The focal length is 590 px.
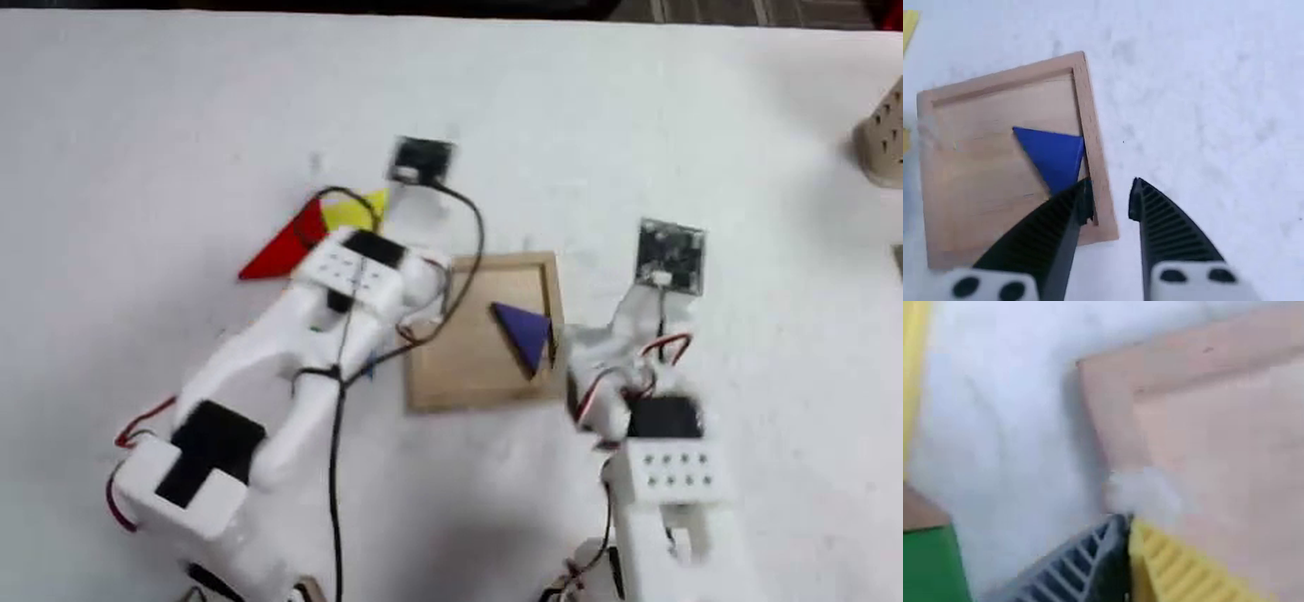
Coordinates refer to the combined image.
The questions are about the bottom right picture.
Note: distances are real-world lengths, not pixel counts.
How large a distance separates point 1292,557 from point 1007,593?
0.071m

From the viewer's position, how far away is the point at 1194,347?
12.6 cm

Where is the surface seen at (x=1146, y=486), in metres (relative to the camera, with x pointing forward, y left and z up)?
(0.132, -0.010, -0.008)

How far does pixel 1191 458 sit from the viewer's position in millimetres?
135

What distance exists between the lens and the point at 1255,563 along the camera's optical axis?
0.455 feet

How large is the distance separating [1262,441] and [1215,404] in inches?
0.55

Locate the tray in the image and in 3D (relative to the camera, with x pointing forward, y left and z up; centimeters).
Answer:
(1270, 338), at (12.5, -3.6, 2.4)

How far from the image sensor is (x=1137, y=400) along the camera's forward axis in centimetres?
13.3

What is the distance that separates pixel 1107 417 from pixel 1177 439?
0.017 metres

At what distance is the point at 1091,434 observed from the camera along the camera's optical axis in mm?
138

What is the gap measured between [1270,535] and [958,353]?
3.26 inches

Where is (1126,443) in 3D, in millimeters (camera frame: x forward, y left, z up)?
(131, -5, 2)

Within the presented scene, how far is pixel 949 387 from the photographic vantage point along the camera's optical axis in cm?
13.7

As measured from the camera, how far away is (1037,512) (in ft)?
0.462

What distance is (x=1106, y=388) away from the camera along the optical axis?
12.8 centimetres
